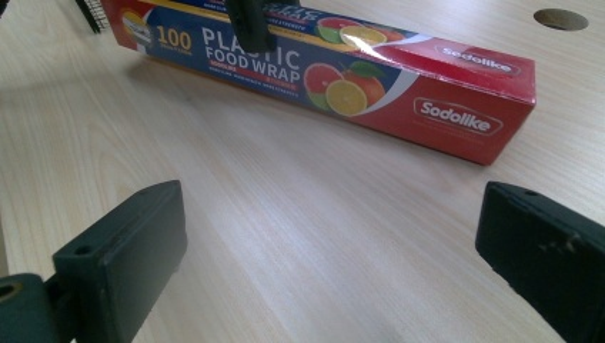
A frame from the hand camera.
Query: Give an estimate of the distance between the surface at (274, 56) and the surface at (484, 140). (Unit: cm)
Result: 15.4 cm.
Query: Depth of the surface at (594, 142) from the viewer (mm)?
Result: 213 mm.
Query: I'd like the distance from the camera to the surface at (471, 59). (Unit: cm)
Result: 19.8 cm.
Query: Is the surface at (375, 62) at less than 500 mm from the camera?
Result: Yep.
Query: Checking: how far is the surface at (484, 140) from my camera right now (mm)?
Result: 194 mm.
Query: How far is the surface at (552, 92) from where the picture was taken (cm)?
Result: 24.9 cm.
